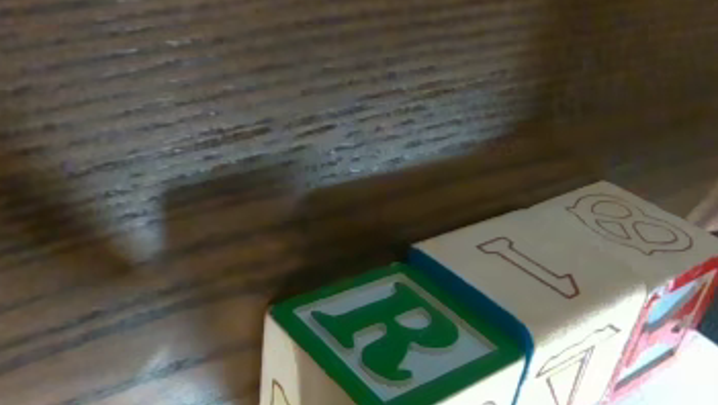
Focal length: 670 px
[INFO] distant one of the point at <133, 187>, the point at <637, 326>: the point at <637, 326>
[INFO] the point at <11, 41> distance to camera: 6.6 centimetres
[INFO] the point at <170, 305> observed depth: 9.3 centimetres
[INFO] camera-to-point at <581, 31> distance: 12.4 centimetres
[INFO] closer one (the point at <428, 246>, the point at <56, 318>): the point at <56, 318>
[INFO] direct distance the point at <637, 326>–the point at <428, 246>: 4.1 centimetres
